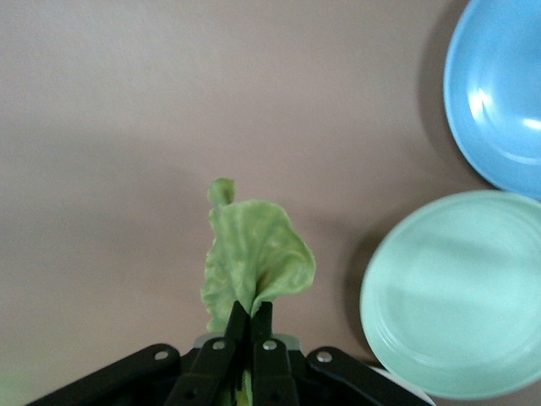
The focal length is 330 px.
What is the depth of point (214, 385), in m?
0.092
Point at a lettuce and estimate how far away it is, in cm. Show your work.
Location: (259, 261)
Edge pixels: (208, 254), (314, 261)
Apparent size = √((314 - 208)² + (261 - 254)²) = 106 px
Real size ≈ 5.2 cm
Depth = focal length · real size / apparent size = 330 · 5.2 / 106 = 16.2 cm
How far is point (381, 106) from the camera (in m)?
0.276
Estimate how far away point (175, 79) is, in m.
0.279
